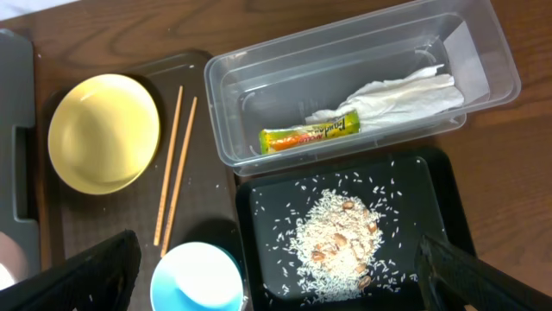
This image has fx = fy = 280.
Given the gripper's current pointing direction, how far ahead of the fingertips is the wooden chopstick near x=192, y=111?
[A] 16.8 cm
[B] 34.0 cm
[B]
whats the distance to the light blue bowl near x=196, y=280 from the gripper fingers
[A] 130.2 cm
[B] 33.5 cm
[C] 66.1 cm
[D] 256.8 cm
[B]
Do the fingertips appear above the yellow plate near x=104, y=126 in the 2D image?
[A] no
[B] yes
[A]
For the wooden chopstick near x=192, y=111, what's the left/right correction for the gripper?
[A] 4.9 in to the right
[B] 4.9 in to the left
[B]
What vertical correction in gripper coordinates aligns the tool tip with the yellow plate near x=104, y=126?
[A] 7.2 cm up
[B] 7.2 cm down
[B]
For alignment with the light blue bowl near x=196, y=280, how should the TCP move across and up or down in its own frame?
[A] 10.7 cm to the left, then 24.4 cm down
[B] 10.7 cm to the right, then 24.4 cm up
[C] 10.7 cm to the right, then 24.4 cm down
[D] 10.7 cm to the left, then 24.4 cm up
[A]
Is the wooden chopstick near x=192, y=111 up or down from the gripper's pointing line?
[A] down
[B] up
[A]
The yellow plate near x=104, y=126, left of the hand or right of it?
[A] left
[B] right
[A]
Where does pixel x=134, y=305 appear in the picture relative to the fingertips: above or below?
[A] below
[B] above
[A]
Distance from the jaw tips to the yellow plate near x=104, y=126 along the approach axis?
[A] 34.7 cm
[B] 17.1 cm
[A]
